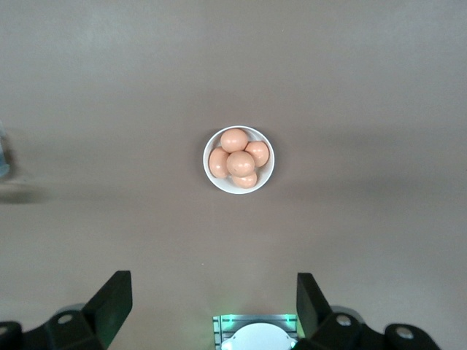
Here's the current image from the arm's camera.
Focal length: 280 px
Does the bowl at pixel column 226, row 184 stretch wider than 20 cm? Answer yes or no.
No.
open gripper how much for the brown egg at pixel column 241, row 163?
About 4.3 cm.
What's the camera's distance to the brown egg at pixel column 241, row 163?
Roughly 44.0 cm from the viewpoint.
